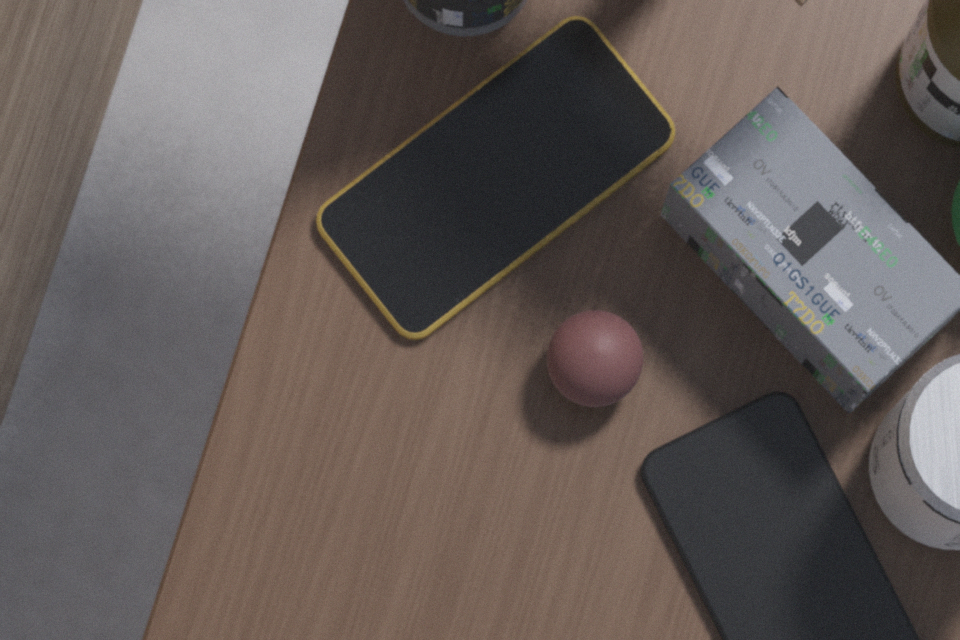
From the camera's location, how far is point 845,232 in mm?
1453

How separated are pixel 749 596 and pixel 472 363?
0.530ft

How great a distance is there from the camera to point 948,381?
140.2cm

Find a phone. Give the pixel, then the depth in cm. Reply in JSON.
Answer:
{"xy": [495, 177], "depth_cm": 151.9}

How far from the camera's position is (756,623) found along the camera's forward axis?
148.7 centimetres

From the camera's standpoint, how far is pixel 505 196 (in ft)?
4.98

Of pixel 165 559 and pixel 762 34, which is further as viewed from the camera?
pixel 165 559

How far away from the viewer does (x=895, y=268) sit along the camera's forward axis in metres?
1.45

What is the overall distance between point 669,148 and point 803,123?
8.8 cm

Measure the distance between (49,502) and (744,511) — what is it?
99.3cm

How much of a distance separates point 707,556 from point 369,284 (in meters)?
0.19

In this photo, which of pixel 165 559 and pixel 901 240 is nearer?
pixel 901 240

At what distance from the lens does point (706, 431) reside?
150.1cm

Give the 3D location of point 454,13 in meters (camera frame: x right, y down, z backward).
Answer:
(-0.011, -0.136, -1.498)

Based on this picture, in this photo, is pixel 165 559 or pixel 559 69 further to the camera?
pixel 165 559

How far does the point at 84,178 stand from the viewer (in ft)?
7.98

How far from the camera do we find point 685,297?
1.52m

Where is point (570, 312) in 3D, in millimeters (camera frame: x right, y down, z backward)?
(41, -3, -1517)
